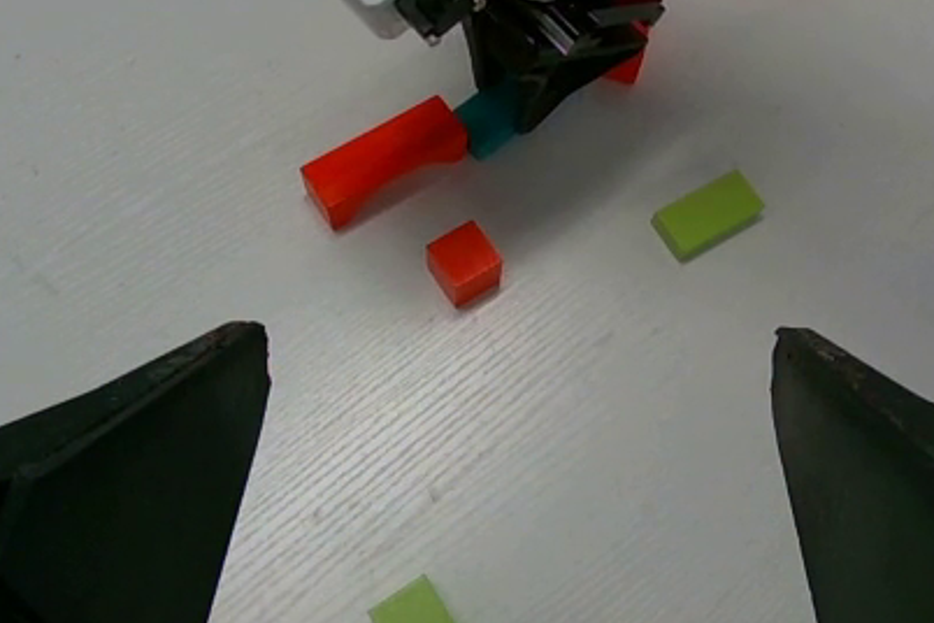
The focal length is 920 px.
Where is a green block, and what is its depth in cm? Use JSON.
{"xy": [728, 205], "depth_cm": 44.3}
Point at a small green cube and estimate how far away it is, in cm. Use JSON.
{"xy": [412, 619], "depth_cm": 34.1}
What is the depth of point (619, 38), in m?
0.395
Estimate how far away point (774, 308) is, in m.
0.434
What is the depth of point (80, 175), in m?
0.424
